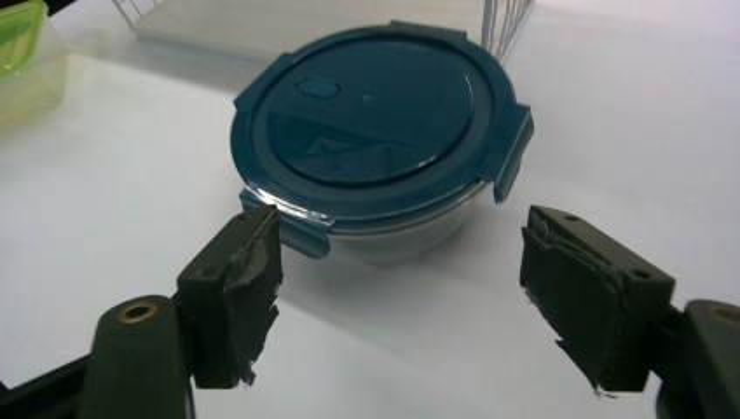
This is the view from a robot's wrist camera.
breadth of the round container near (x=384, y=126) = 14.4 centimeters
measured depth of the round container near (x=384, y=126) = 19.1 centimeters
